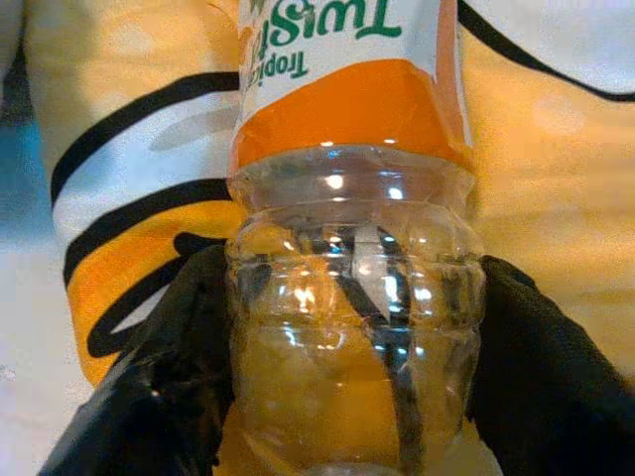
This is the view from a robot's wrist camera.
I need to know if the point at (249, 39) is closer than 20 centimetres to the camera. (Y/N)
Y
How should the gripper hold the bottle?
Gently, to avoid crushing it
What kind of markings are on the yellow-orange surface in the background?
White bands with black outlines
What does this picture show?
A clear plastic bottle with an upside-down Twister label sits between two dark gripper fingers, in front of a yellow-orange, white and black patterned item.
